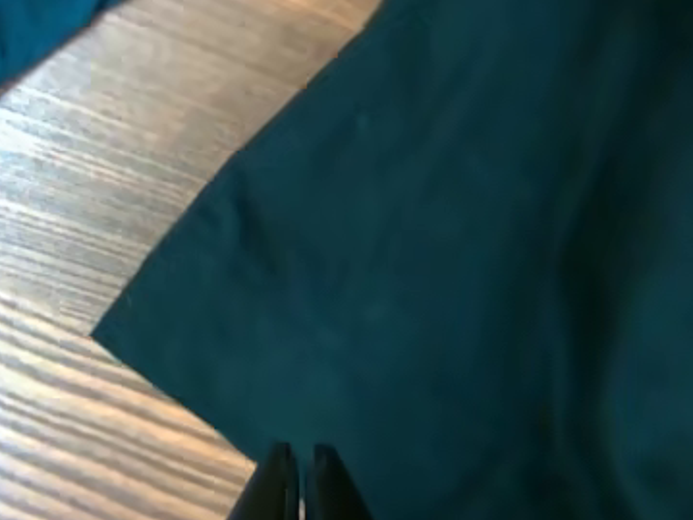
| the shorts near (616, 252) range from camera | 9.2in |
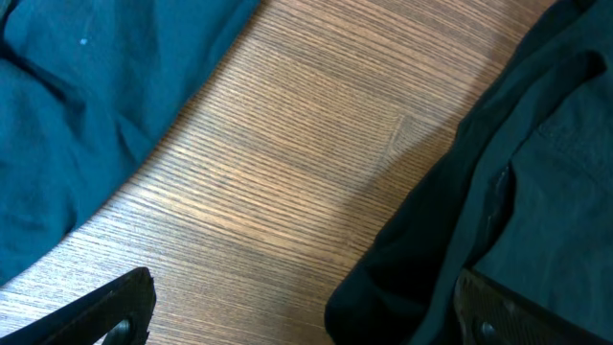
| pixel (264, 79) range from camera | 6.2in |
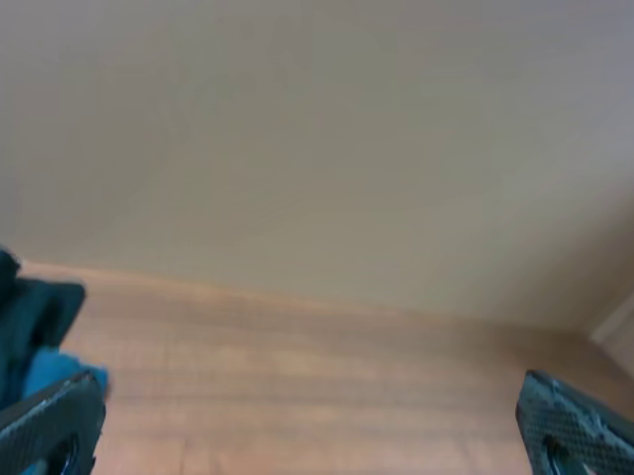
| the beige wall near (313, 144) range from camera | 23.7in |
